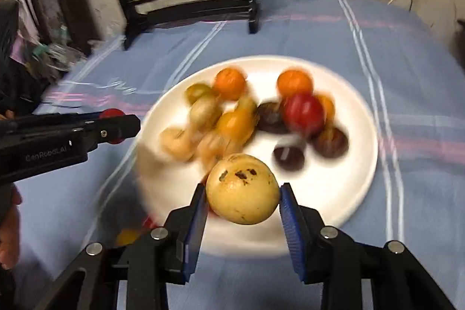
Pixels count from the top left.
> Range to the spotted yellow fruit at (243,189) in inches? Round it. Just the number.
4
